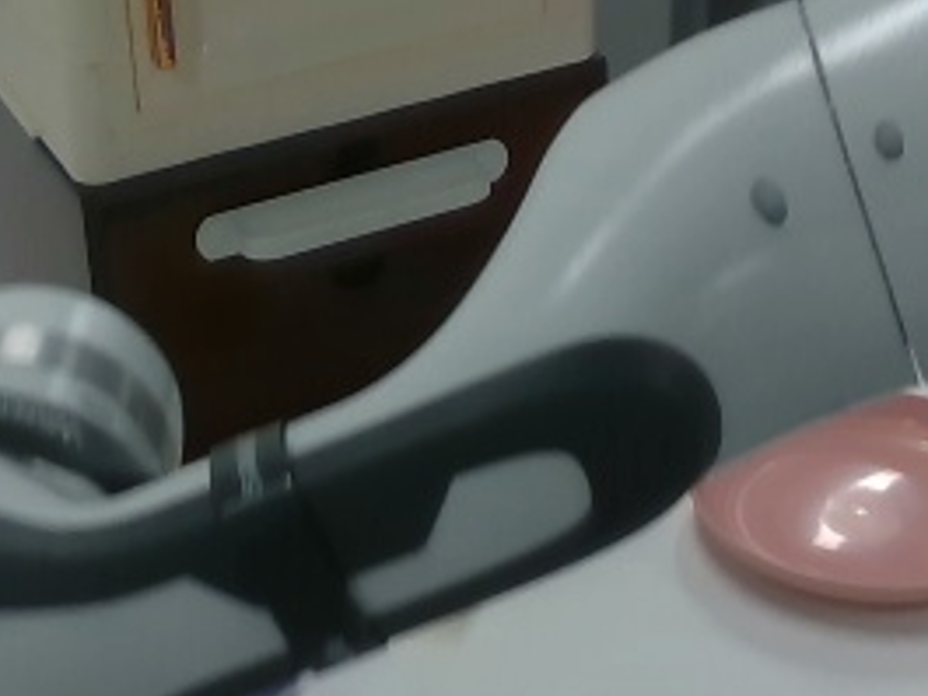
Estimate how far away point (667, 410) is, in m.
0.530
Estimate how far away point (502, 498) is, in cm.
53.5
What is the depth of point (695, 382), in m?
0.535
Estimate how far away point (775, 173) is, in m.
0.537
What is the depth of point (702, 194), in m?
0.540
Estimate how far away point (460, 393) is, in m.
0.533
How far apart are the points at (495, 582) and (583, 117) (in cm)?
13.1
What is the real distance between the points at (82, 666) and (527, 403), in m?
0.133
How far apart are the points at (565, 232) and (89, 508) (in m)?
0.143
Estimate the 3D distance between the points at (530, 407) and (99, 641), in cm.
12.5
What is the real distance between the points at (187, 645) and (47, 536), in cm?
4.6
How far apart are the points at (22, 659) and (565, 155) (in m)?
0.196
